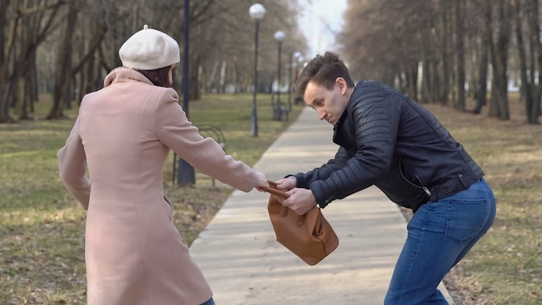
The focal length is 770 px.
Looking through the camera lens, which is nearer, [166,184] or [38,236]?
[38,236]

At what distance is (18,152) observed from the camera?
1820 centimetres

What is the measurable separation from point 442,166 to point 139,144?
1.28m

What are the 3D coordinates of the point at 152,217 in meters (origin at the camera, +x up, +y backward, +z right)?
(-0.25, -2.96, -0.45)

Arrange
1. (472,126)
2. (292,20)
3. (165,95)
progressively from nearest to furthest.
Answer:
(165,95) → (472,126) → (292,20)

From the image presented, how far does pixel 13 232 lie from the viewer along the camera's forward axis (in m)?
8.34

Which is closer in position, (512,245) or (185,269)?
(185,269)

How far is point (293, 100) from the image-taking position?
220ft

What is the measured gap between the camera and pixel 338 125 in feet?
11.5

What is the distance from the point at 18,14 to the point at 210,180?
52.7ft

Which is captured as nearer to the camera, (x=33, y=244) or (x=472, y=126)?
(x=33, y=244)

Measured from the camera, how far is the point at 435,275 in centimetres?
336

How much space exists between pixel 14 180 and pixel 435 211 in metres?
10.9

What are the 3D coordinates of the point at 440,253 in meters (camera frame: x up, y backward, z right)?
(-0.43, -3.32, 0.72)

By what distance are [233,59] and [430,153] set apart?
55166 mm

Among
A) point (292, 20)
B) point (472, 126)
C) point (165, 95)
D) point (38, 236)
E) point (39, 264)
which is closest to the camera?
point (165, 95)

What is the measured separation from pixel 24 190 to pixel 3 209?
189cm

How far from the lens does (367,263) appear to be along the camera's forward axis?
689 centimetres

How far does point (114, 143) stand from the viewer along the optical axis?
9.66 ft

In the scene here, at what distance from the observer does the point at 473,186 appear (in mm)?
3340

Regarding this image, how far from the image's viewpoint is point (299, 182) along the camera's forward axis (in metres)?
3.74

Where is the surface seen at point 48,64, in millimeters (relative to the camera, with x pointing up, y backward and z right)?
(8381, -73875, -21179)

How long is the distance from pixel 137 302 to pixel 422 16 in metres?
31.4
